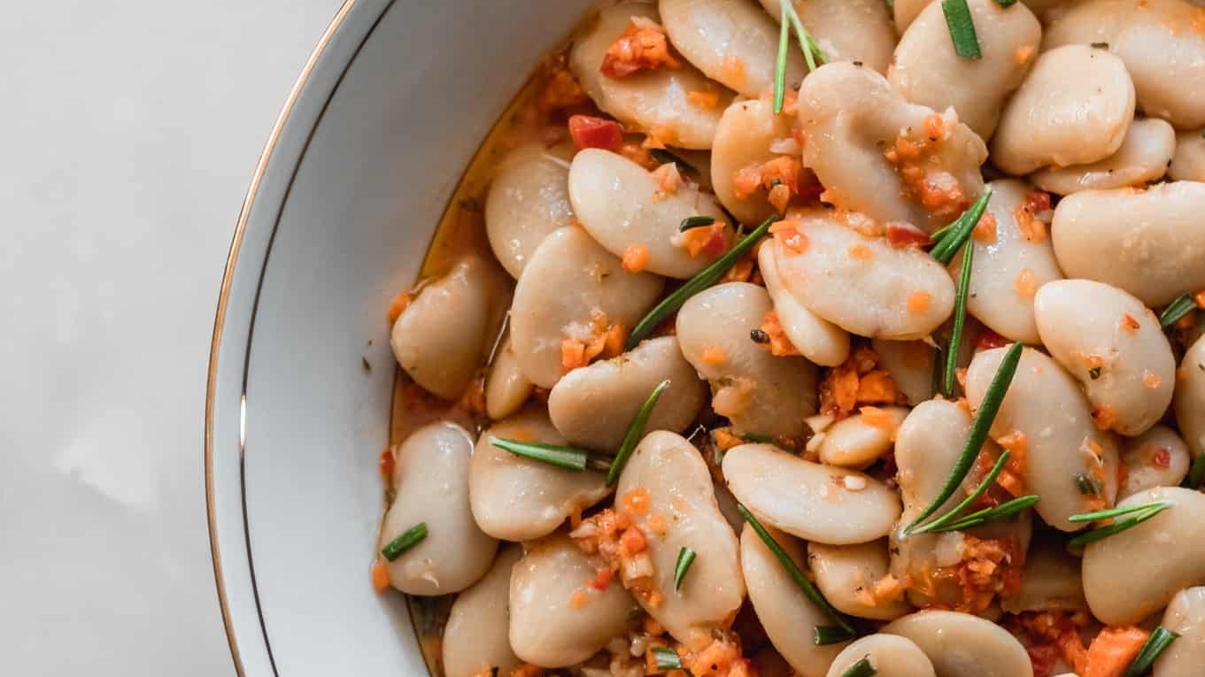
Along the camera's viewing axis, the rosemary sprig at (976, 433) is 0.261 m out.
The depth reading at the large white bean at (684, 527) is 0.270 m.
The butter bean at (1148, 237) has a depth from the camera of 0.266 m.
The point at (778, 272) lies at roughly 0.268 m from the camera.
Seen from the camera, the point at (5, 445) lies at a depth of 0.323 m.
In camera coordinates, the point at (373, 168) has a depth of 0.284 m.
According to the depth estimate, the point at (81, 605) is 0.321 m from the camera.
